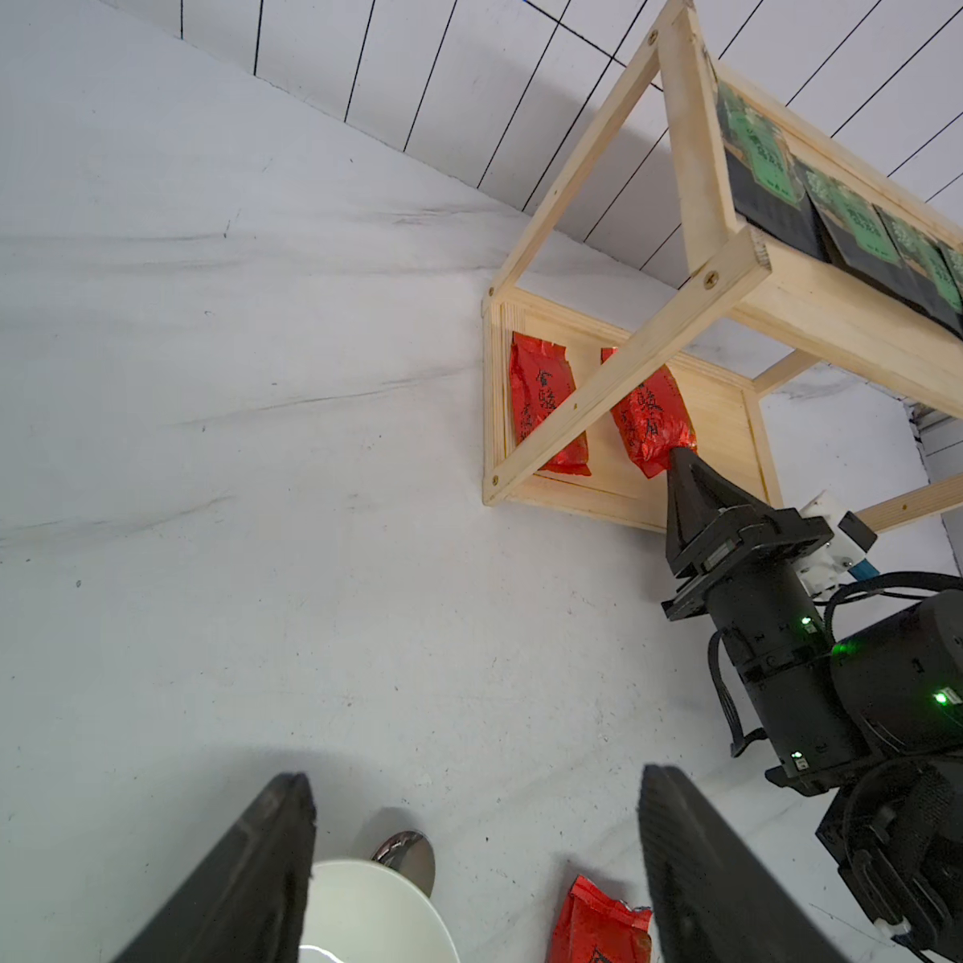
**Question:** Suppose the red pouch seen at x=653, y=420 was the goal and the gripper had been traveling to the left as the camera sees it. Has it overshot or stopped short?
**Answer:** overshot

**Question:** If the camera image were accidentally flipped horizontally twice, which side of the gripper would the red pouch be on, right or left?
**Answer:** right

